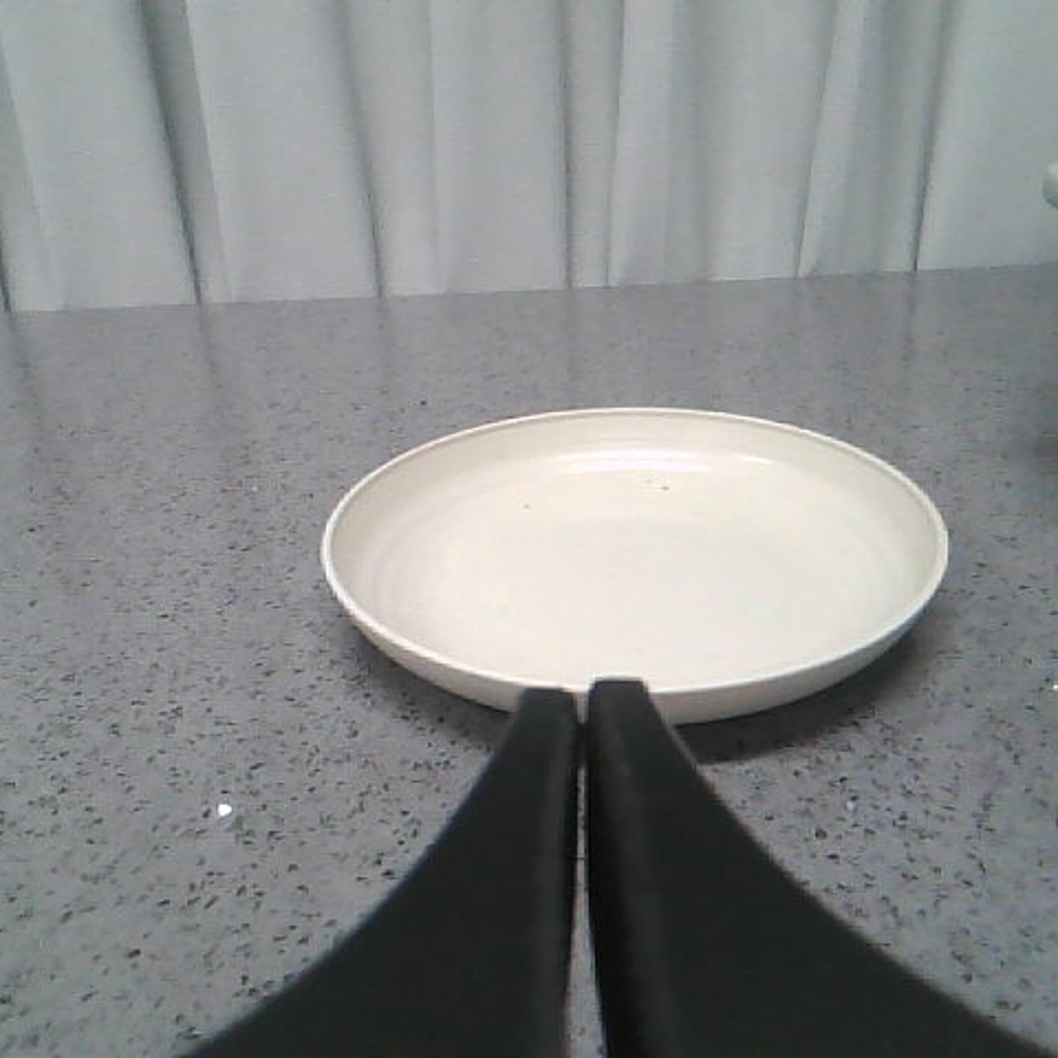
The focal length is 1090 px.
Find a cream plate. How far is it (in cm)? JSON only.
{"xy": [726, 560], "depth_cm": 37.2}
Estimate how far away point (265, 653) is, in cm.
34.1
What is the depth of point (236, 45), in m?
0.669
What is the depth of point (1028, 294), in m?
0.700
